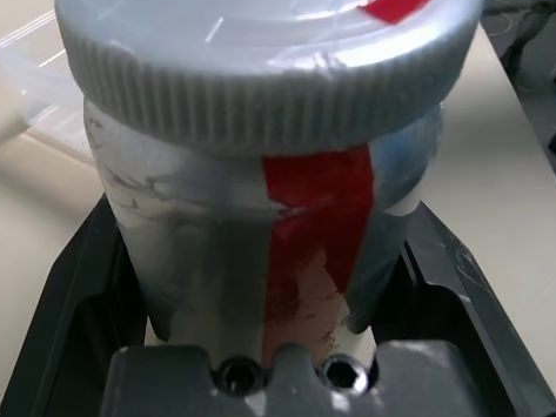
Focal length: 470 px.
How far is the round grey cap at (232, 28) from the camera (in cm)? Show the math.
Actual size ≈ 5.0 cm
Endpoints: (60, 28), (474, 28)
Size in pixels = 474 - 60 = 414 px
Distance = focal length × actual size / size in pixels = 470 × 5.0 / 414 = 5.7 cm
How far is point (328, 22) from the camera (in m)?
0.054
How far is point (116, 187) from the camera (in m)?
0.069
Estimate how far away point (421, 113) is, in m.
0.057
